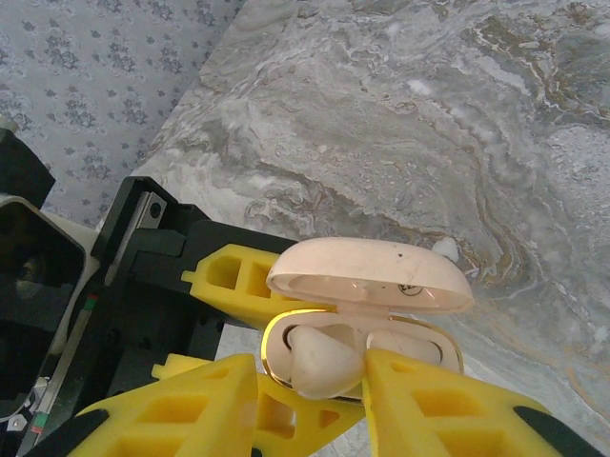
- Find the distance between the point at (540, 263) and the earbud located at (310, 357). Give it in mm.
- That's roughly 219 millimetres.
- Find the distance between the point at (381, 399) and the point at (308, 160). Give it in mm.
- That's roughly 349 millimetres.
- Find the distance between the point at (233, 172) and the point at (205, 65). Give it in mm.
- That's roughly 301 millimetres.
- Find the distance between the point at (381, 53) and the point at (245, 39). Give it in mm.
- That's roughly 295 millimetres.
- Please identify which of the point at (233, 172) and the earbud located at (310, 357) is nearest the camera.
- It's the earbud located at (310, 357).
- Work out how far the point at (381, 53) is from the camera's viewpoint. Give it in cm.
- I'd estimate 42.3 centimetres.
